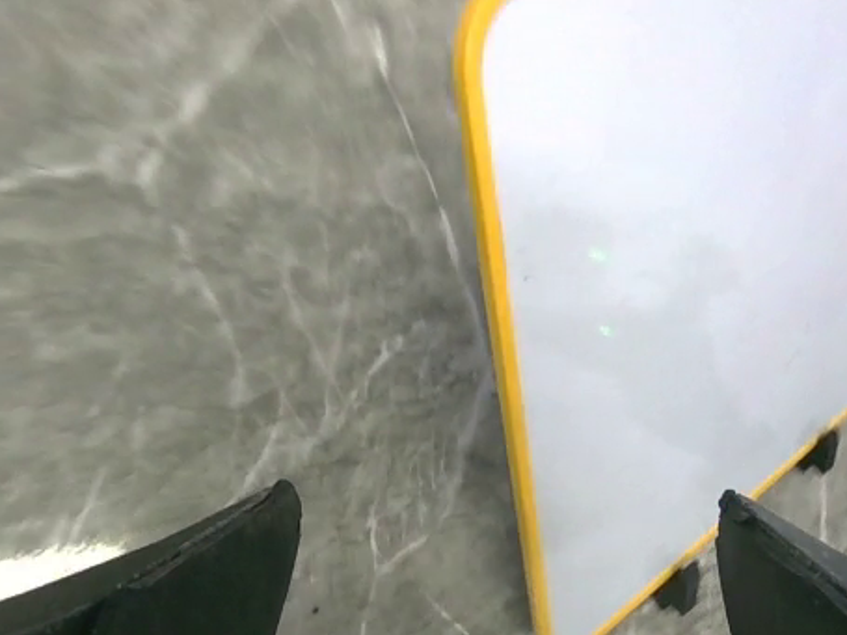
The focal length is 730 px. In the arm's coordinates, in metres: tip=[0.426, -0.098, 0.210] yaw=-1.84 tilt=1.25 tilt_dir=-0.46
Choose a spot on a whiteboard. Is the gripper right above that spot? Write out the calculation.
Whiteboard: pixel (708, 149)
Where the gripper would land: (300, 584)
Offset right in the picture ≈ 0.097 m
Offset up in the picture ≈ 0.149 m
Picture right, in the arm's axes = (cos(yaw), sin(yaw)) = (cos(-1.84), sin(-1.84)) = (-0.266, -0.964)
Picture up, in the arm's axes = (-sin(yaw), cos(yaw)) = (0.964, -0.266)
Move = offset right * picture right + offset up * picture up = 0.097 * (-0.266, -0.964) + 0.149 * (0.964, -0.266) = (0.118, -0.133) m
Target = tip + move = (0.426, -0.098) + (0.118, -0.133) = (0.544, -0.231) m
Length of the move = sqrt(0.118^2 + (-0.133)^2) = 0.178 m
Lined up (within 0.02 m)? 0.178 >= 0.02, so no
